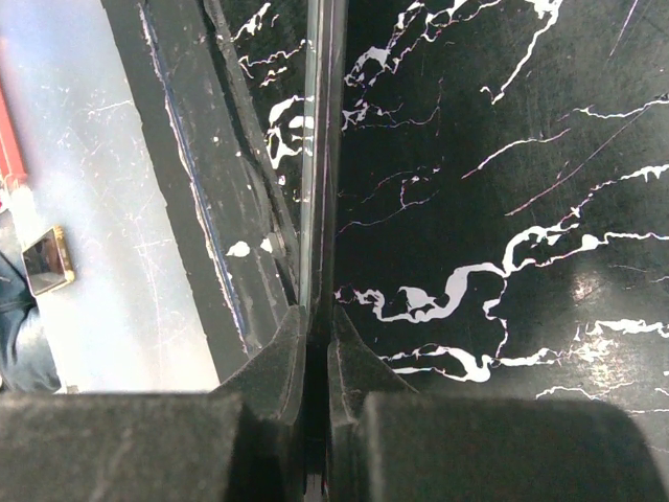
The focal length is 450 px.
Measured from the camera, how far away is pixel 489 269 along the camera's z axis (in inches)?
9.37

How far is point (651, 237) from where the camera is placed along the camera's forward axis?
0.629ft

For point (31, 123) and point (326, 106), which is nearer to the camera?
point (326, 106)

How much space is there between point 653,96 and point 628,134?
16 millimetres

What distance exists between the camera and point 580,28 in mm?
194

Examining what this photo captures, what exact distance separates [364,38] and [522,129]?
106 mm

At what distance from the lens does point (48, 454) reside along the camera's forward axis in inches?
1.23

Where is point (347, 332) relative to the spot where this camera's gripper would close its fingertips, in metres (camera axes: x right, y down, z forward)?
(0.009, 0.000, -0.033)

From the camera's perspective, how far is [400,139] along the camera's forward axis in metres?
0.257

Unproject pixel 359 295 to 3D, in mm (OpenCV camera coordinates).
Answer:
(16, 29, 296)

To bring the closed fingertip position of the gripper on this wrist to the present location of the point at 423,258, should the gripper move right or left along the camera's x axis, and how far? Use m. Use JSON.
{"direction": "right", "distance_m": 0.056}

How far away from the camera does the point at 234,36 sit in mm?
327

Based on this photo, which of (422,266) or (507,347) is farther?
(422,266)

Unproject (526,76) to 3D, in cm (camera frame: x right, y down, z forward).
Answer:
(8.8, -8.0, 21.1)

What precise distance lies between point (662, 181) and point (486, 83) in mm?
88

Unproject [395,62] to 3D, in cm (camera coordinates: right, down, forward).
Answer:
(3.3, -10.4, 25.1)

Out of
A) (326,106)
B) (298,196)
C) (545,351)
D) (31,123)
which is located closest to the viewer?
(326,106)

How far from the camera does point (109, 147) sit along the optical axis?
47.5 cm

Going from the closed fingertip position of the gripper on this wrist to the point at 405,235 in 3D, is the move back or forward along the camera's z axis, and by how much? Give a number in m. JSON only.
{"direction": "forward", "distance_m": 0.118}

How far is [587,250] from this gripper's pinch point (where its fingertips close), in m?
0.135

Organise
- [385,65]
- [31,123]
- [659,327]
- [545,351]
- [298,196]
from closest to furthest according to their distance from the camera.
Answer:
[659,327] < [545,351] < [385,65] < [298,196] < [31,123]

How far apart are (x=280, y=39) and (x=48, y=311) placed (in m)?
0.619

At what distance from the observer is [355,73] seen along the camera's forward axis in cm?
26.8

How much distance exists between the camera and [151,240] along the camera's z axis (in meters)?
0.454

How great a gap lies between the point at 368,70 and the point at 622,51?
0.414ft

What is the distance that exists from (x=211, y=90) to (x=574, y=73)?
26.0cm
